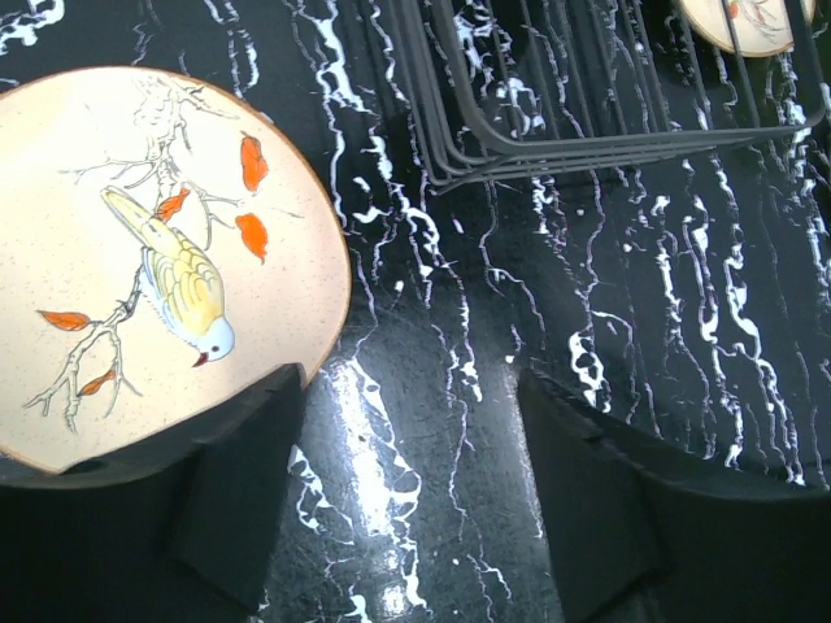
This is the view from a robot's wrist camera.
fingertips to the orange bird-and-branch plate at (143, 260), forward component along the tool axis only (cm)? Write numbers in words. -> eleven centimetres
Checking alignment with the orange bird-and-branch plate at (143, 260): does the arm go left or right? -> left
